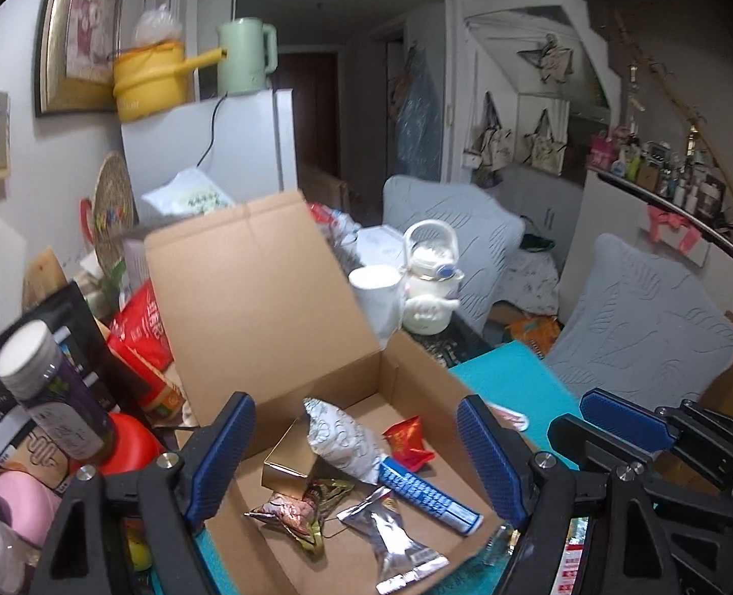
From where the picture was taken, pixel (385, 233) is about 80.5 centimetres away.
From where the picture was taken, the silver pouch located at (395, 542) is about 21.3 centimetres away.
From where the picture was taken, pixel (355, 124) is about 308.9 centimetres away.
